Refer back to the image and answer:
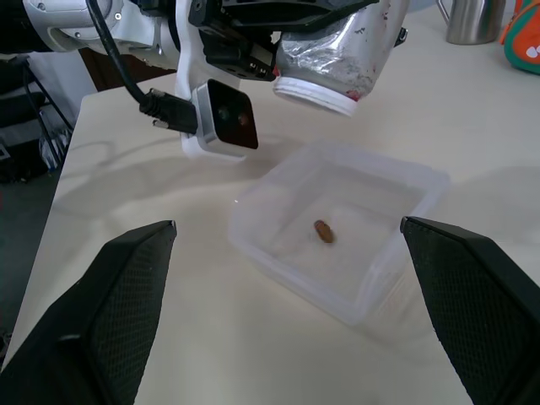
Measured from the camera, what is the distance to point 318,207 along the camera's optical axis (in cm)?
27.6

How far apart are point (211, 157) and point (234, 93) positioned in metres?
0.044

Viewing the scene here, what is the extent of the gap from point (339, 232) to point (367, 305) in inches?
2.69

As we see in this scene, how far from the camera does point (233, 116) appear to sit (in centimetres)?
20.9

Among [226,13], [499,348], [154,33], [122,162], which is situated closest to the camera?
[499,348]

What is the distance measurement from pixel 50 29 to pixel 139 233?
24.9 cm

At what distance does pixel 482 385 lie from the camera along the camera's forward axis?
0.066 metres

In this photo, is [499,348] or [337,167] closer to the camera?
[499,348]

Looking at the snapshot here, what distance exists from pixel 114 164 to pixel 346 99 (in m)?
0.325

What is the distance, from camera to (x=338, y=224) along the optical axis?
0.843ft

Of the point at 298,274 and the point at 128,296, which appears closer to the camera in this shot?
the point at 128,296

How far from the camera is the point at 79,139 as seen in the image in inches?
18.53

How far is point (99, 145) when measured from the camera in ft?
1.462

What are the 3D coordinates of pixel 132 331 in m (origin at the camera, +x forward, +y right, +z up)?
(0.069, -0.027, -0.028)

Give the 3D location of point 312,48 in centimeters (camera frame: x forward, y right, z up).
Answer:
(15.2, 2.2, 6.8)

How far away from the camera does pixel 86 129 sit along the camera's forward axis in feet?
1.635

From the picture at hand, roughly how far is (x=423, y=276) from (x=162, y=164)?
33.7cm

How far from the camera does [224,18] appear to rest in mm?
176

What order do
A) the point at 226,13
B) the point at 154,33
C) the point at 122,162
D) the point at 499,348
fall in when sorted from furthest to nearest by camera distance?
the point at 122,162 → the point at 154,33 → the point at 226,13 → the point at 499,348

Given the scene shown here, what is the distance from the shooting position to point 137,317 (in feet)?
0.236

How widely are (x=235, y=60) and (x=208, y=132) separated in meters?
0.046

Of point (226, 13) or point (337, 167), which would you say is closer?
point (226, 13)

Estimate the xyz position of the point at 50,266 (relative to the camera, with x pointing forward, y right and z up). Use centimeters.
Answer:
(27.6, -17.8, -5.7)
